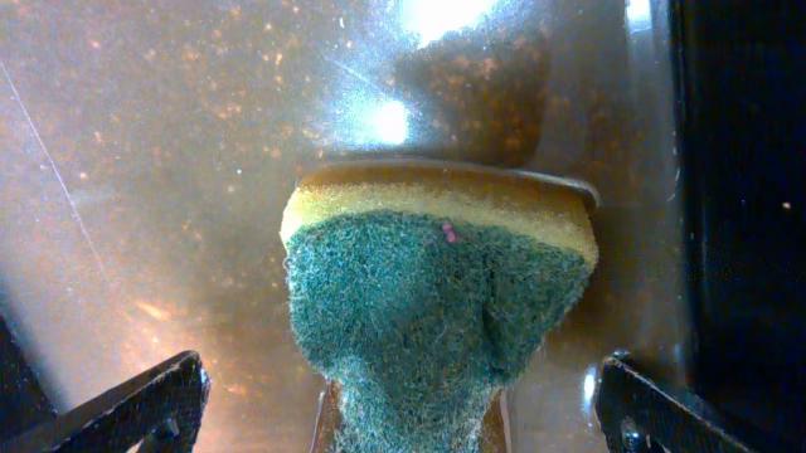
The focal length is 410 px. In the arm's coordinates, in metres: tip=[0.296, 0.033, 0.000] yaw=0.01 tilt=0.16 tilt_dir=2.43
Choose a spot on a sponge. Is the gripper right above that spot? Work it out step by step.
Sponge: pixel (440, 290)
Going straight down, the gripper lands at: (398, 374)
Gap right in the image ≈ 0.009 m
Gap up in the image ≈ 0.028 m
Image right, in the arm's axes = (cos(yaw), sin(yaw)) = (cos(0.01), sin(0.01)) = (1.000, 0.010)
Image up, in the arm's axes = (-sin(yaw), cos(yaw)) = (-0.010, 1.000)
Move = gap right × image right + gap up × image up = 0.009 × (1.000, 0.010) + 0.028 × (-0.010, 1.000) = (0.009, 0.028) m
Goal = tip + move = (0.296, 0.033) + (0.009, 0.028) = (0.305, 0.061) m
Length of the move = √(0.009² + 0.028²) = 0.029 m
Lined up (within 0.02 m)? 0.029 ≥ 0.02, so no
